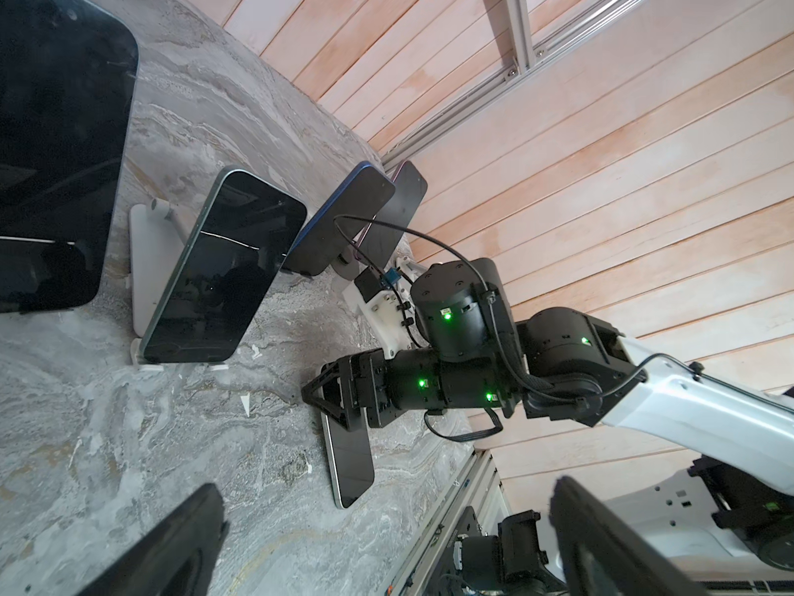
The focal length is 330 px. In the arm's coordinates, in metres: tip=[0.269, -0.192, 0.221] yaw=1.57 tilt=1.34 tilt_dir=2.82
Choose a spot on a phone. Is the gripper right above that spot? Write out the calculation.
Phone: pixel (252, 218)
Where the gripper would land: (85, 562)
Offset right in the image ≈ -0.028 m (as if seen from straight overhead; perspective puts the point's pixel right of the landing spot)
Offset up in the image ≈ 0.172 m
Image right, in the arm's axes = (cos(yaw), sin(yaw)) = (cos(1.57), sin(1.57)) = (0.001, 1.000)
Image up, in the arm's axes = (-sin(yaw), cos(yaw)) = (-1.000, 0.001)
Move = offset right × image right + offset up × image up = -0.028 × (0.001, 1.000) + 0.172 × (-1.000, 0.001) = (-0.172, -0.028) m
Target = tip + move = (0.269, -0.192) + (-0.172, -0.028) = (0.097, -0.220) m
Distance to move = √((-0.172)² + (-0.028)²) = 0.174 m
Lined up (within 0.02 m)? 0.174 ≥ 0.02, so no
